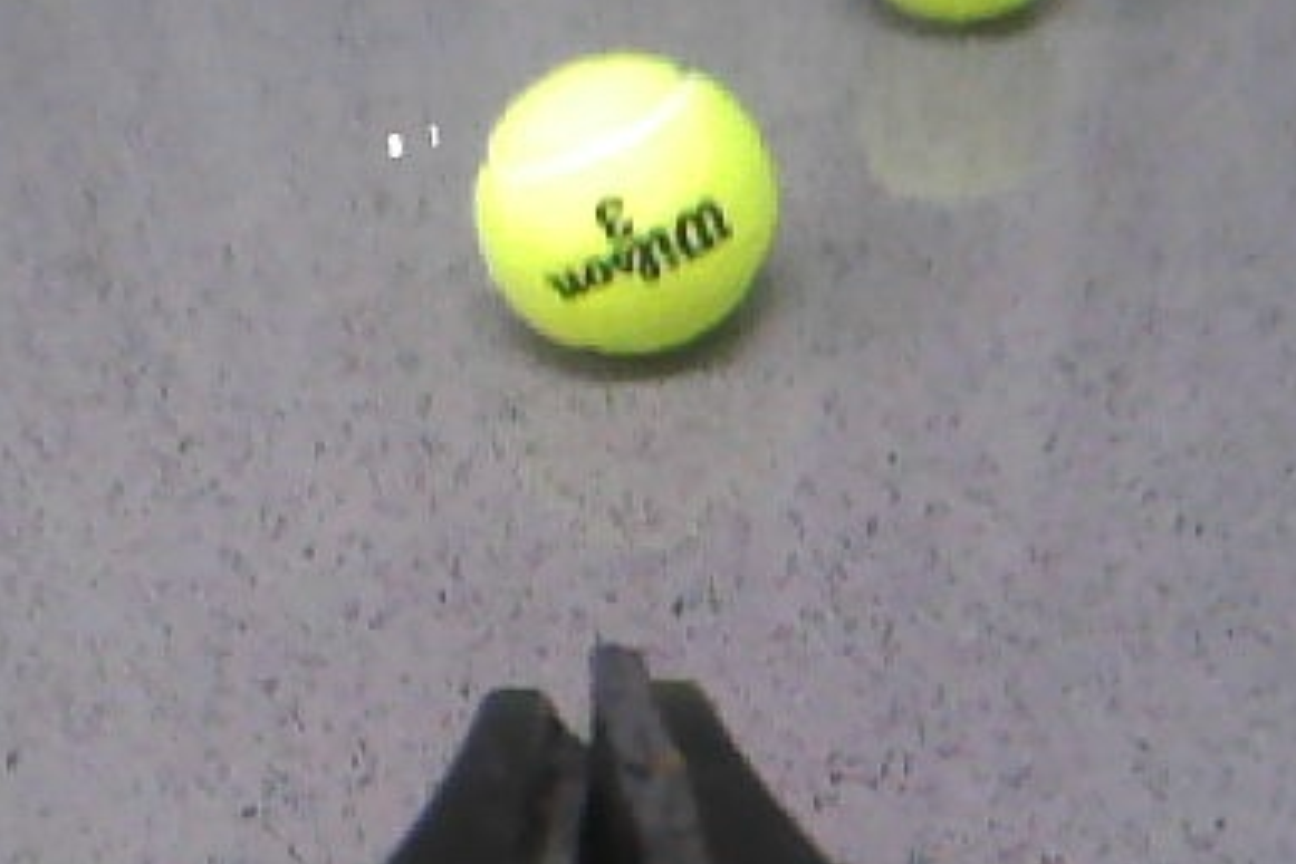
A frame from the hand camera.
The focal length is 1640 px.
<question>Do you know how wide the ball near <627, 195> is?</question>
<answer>about 0.065 m</answer>
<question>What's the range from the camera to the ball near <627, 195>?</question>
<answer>about 0.341 m</answer>
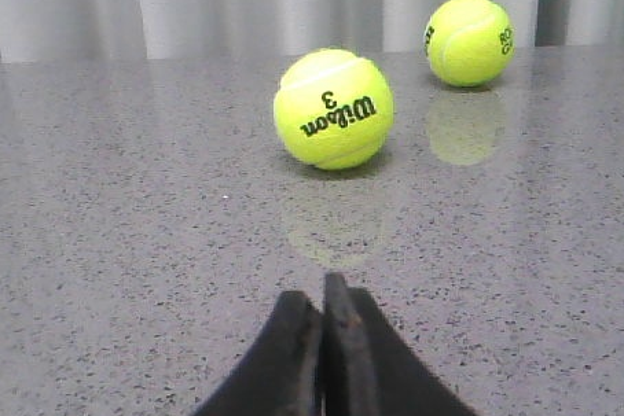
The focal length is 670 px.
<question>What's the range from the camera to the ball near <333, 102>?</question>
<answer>about 0.353 m</answer>
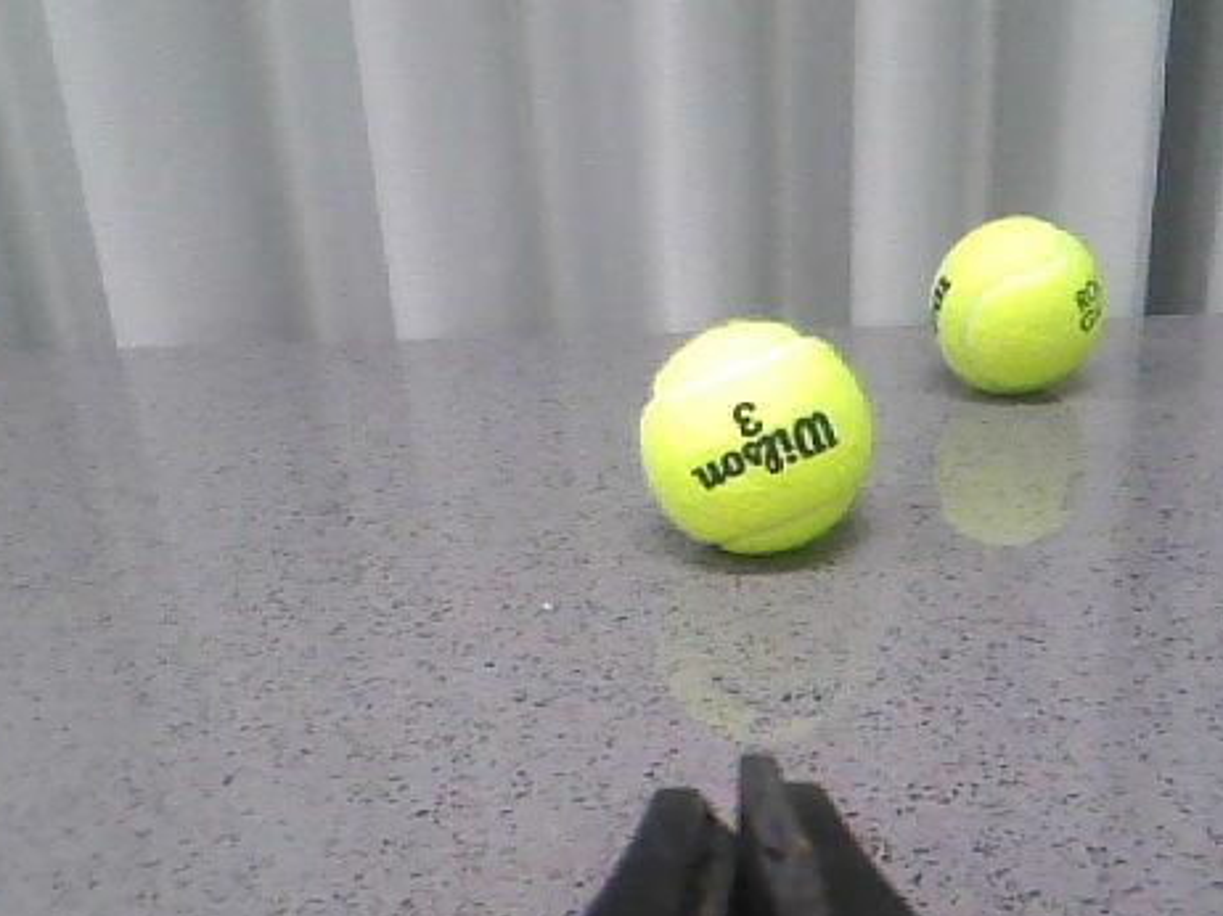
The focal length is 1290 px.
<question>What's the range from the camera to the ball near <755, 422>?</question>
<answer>about 0.352 m</answer>
